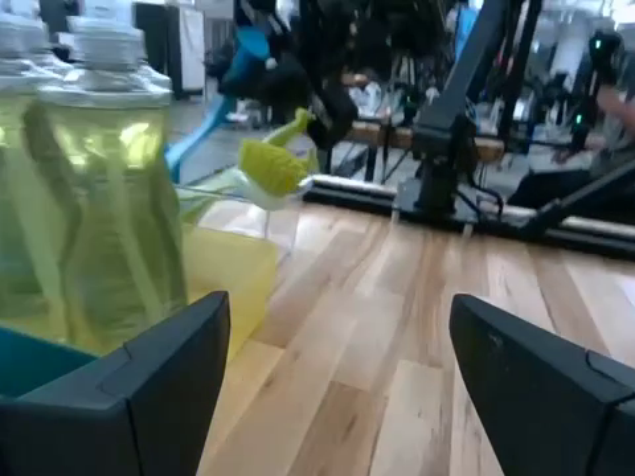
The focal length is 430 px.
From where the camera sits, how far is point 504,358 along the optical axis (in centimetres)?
8.3

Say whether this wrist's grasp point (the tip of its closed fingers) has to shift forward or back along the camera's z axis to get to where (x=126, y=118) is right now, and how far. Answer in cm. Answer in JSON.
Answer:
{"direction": "forward", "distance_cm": 10.5}

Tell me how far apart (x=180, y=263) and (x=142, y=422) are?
8.38 inches

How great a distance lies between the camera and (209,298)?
0.10 metres

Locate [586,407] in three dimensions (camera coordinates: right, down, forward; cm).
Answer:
(4.0, 2.5, 6.3)

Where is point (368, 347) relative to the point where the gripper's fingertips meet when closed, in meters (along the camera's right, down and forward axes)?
(0.036, 0.075, 0.264)

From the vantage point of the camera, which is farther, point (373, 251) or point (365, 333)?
point (373, 251)

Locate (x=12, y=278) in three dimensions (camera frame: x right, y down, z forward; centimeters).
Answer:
(-19.1, 2.5, 26.3)

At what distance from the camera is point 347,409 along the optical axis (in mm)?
302

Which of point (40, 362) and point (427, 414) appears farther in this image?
point (427, 414)

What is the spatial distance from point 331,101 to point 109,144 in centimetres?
23.0

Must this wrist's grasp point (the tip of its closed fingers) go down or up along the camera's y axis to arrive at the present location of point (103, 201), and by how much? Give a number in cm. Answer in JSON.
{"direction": "up", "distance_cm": 3.9}

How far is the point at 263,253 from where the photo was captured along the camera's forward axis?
376mm

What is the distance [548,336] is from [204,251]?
0.34 m

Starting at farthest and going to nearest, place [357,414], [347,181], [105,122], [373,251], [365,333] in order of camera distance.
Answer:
1. [347,181]
2. [373,251]
3. [365,333]
4. [357,414]
5. [105,122]

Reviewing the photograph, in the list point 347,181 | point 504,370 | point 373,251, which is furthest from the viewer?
point 347,181

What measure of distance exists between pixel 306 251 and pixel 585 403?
0.49 metres

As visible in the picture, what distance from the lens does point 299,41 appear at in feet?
1.27

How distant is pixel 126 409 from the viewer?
5.6cm

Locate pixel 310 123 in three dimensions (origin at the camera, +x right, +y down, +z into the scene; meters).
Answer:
(-0.007, -0.110, 0.414)

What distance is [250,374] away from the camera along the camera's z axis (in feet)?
1.07

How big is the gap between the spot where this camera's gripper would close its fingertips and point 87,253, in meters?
0.18

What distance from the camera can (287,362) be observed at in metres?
0.34

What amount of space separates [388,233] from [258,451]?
430mm

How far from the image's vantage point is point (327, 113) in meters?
0.40

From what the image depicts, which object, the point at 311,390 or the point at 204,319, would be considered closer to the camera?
the point at 204,319

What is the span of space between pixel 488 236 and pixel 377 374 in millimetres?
412
